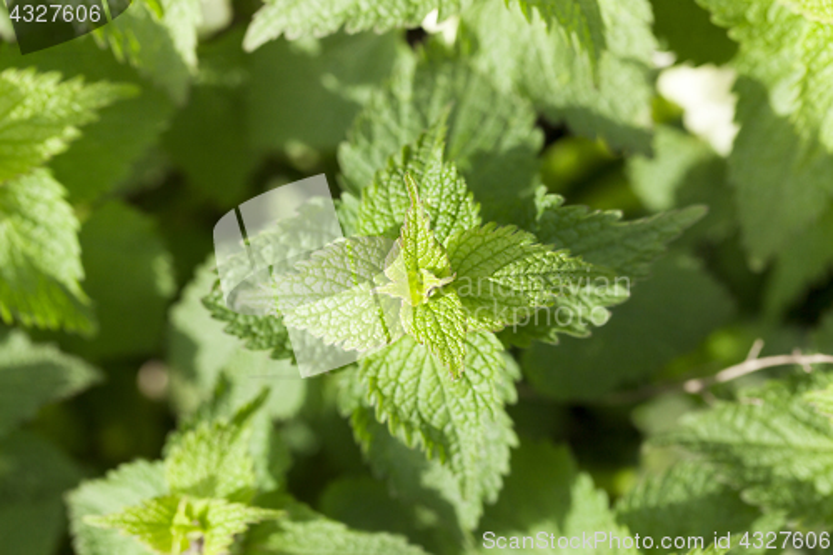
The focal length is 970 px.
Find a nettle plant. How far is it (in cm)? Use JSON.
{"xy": [448, 309], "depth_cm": 21.1}
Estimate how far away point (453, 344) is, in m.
0.208
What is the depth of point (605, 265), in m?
0.219
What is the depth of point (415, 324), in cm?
21.2
